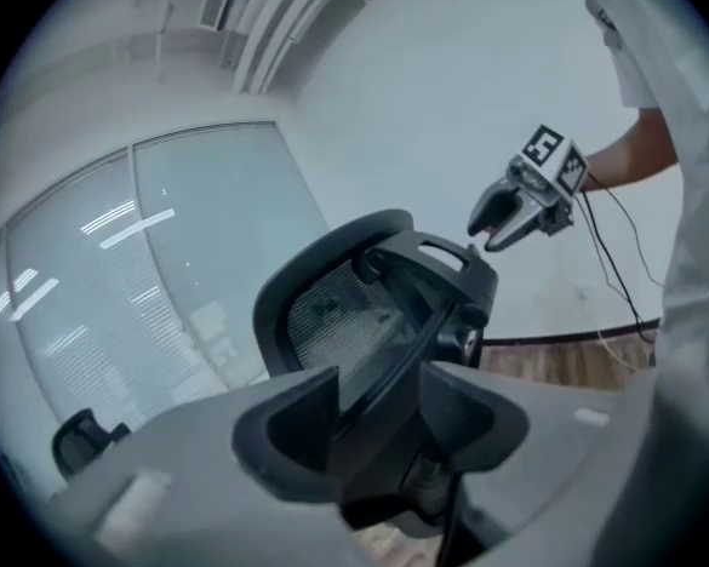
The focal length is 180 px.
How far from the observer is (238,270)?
0.952 m

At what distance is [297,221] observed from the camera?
1206 mm

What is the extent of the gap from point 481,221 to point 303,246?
44.16 inches

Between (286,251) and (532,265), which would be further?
(286,251)

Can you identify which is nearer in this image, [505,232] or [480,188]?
[505,232]

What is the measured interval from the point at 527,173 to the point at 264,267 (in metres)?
1.171

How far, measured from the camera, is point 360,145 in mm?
1101

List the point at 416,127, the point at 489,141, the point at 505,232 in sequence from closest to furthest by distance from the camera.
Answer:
the point at 505,232 < the point at 489,141 < the point at 416,127

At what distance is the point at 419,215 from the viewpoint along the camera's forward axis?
3.516 ft

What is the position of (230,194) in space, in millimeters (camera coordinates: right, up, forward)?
(-766, 535, 953)

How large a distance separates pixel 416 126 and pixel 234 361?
1653 mm

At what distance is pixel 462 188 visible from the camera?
0.826 meters

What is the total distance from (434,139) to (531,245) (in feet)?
2.559

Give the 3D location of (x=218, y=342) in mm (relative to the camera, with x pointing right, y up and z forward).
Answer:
(-718, -310, 840)

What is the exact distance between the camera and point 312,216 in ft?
4.193

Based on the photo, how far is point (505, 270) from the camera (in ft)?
2.781

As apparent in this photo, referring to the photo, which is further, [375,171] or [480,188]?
[375,171]

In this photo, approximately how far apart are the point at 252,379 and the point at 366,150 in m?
1.592

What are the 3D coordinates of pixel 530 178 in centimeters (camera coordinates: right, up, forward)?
(22.7, 13.7, 15.5)

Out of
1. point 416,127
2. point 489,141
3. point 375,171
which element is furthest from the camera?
point 375,171

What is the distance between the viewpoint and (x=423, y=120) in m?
0.765

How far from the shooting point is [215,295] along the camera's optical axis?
2.835 feet

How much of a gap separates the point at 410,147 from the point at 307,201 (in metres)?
0.794
